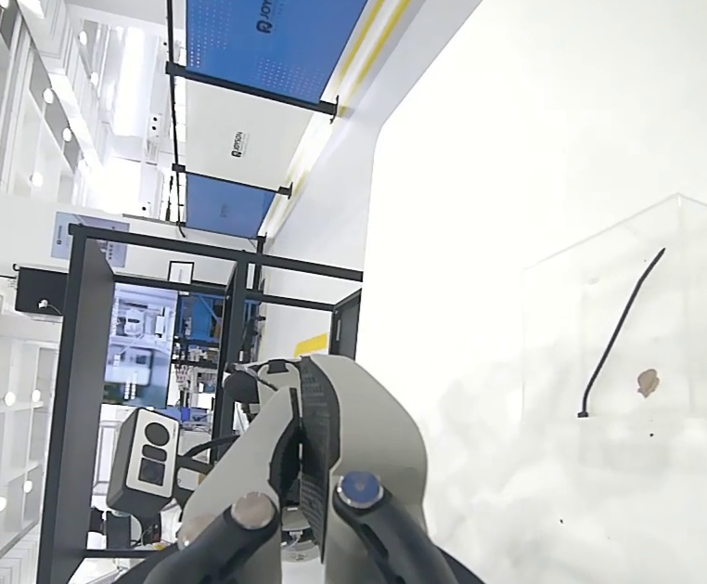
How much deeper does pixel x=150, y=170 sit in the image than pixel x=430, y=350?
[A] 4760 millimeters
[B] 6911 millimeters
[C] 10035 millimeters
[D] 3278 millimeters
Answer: A
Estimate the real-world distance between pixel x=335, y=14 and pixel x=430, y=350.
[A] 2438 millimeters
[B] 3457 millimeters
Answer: A
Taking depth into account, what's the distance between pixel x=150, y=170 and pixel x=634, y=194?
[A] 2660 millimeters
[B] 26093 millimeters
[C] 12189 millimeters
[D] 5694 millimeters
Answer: D
